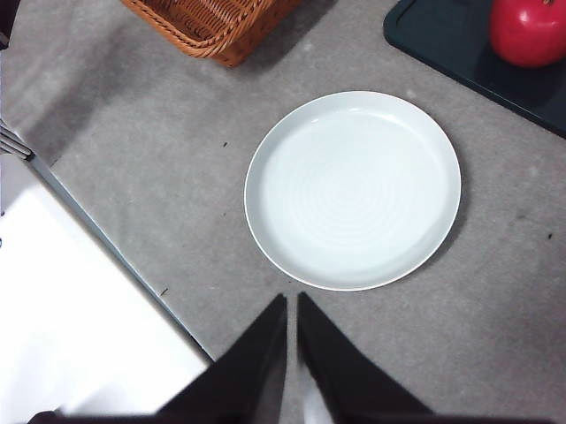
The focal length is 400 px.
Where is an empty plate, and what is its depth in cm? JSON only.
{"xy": [264, 177], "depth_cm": 38.1}
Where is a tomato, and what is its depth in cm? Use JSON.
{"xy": [529, 30], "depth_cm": 30.4}
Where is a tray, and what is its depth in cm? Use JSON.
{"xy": [442, 36], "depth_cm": 38.5}
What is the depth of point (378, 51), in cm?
40.3
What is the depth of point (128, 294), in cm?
38.7
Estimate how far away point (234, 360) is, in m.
0.083
